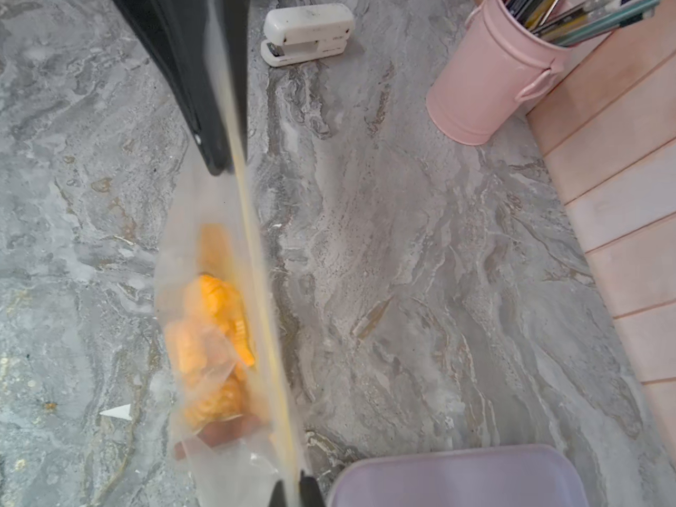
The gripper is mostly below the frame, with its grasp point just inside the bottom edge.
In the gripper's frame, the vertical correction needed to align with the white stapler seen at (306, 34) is 15.4 cm up.
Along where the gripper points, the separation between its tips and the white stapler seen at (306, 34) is 38.4 cm.
